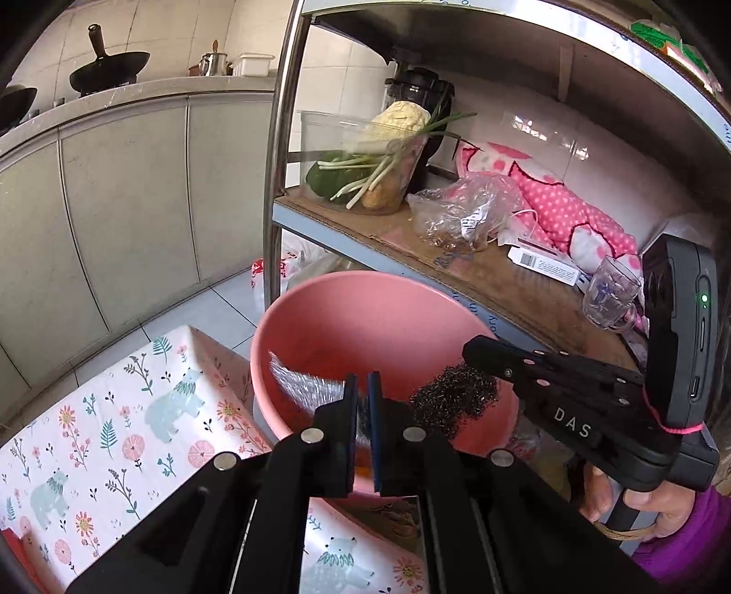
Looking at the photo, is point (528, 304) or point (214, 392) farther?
point (528, 304)

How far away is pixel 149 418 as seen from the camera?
0.160 m

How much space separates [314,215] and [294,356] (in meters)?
0.235

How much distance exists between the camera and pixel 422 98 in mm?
434

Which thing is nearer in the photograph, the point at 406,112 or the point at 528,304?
the point at 528,304

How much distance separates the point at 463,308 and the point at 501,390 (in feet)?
0.325

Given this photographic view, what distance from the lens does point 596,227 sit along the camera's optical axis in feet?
1.337

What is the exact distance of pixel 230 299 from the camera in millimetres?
974

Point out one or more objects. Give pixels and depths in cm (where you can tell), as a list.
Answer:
- pink dotted cushion [562, 201]: 41.9 cm
- silvery scrubber [301, 381]
- glass mug [610, 292]
- floral cloth [114, 420]
- pink basin [365, 311]: 32.0 cm

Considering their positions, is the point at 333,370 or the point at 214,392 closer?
the point at 214,392

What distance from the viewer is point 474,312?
343mm

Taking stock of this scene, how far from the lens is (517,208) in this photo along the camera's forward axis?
31.4cm

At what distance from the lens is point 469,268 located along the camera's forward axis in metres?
0.352

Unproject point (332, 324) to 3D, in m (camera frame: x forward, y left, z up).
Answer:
(0.312, 0.035, -0.014)

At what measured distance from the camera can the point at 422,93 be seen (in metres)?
0.430

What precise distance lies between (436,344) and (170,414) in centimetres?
27.9

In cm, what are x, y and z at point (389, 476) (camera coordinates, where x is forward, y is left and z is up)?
(6.7, -0.7, -4.5)

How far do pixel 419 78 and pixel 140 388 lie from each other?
2.199ft
